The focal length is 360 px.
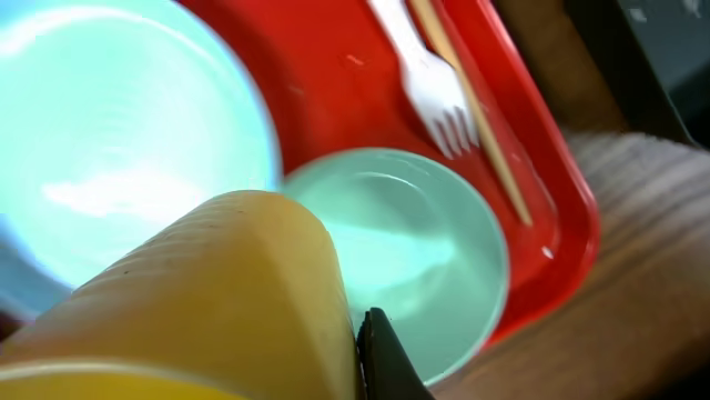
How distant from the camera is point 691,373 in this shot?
224 mm

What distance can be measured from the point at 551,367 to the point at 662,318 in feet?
0.235

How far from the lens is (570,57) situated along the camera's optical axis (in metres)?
0.184

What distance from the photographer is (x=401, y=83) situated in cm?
18.6

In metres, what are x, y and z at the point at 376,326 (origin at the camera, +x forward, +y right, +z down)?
(0.080, 0.005, 0.028)

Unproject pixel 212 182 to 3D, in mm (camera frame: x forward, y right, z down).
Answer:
(195, -77, -10)

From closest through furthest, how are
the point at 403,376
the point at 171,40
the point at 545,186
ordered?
the point at 403,376
the point at 171,40
the point at 545,186

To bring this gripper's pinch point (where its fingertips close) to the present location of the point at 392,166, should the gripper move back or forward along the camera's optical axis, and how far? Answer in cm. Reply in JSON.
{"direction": "forward", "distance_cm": 9.6}

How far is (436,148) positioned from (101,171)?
18.3 cm

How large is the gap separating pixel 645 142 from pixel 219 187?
23.2 centimetres

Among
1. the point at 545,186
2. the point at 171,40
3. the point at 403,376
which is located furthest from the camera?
the point at 545,186

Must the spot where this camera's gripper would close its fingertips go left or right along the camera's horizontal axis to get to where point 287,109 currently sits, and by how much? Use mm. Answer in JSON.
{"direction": "left", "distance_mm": 35}

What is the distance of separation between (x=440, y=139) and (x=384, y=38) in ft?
0.192

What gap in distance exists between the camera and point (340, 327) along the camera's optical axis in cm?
8.0

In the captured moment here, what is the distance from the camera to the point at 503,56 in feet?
0.562

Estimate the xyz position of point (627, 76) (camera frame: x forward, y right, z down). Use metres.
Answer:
(0.170, 0.130, -0.059)

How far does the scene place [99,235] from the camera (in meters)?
0.201

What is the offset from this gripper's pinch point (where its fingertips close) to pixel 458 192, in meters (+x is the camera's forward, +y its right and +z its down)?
(0.092, 0.055, -0.038)

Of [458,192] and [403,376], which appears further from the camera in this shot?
[458,192]

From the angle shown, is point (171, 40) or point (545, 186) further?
point (545, 186)

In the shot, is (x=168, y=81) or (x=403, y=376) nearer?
(x=403, y=376)

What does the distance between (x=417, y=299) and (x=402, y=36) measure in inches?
5.51

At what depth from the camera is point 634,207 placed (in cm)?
20.1

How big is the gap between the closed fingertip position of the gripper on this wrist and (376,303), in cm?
11.8

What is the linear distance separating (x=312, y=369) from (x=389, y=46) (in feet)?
0.534

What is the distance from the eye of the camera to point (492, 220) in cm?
17.9

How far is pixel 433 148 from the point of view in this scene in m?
0.193
